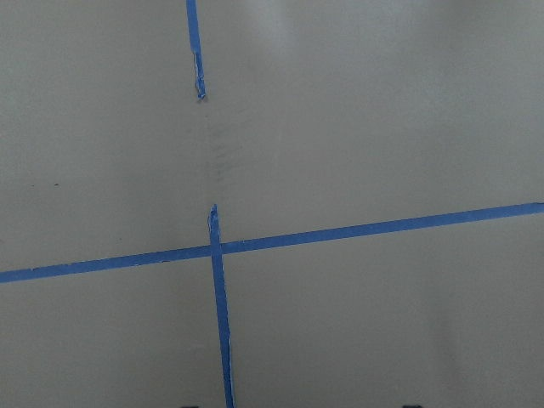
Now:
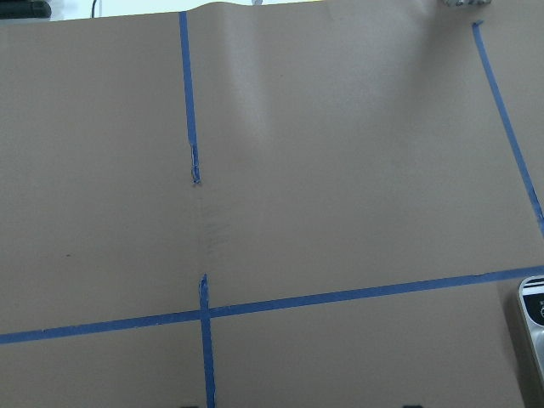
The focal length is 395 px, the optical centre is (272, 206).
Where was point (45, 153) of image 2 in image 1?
[24, 67]
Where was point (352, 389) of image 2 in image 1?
[389, 334]
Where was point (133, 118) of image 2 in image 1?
[125, 22]
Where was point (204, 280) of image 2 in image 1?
[214, 212]
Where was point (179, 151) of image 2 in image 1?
[180, 61]
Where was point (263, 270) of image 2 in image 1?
[282, 199]
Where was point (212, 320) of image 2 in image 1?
[224, 256]
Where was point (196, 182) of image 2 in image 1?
[201, 97]
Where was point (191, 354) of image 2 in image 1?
[201, 295]
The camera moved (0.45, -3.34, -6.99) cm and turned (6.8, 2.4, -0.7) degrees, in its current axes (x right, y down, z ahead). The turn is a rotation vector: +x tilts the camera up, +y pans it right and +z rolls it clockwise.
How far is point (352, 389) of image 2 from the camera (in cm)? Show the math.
In image 1: (389, 334)
Lens distortion: small
With the camera's turn undone = (389, 334) rotated by (-6.8, -2.4, 0.7) degrees = (374, 388)
Shift in x = 374 - 352 = 22 px
Pixels from centre = 374 - 272 = 102 px
Depth = (focal length * move right - pixels from centre * move ahead) / shift = (395 * 0.45 - 102 * (-6.99)) / 22 = (177.75 - (-712.98)) / 22 = 890.73 / 22 = 40.5 cm
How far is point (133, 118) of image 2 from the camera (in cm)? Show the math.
In image 1: (125, 22)
Lens distortion: small
With the camera's turn undone = (125, 22) rotated by (-6.8, -2.4, 0.7) degrees = (115, 72)
Shift in y = 72 - 118 = -46 px
Pixels from centre = 72 - 206 = -134 px
Depth = (focal length * move down - pixels from centre * move ahead) / shift = (395 * (-3.34) - (-134) * (-6.99)) / (-46) = (-1319.3 - 936.66) / (-46) = -2255.96 / (-46) = 49.0 cm
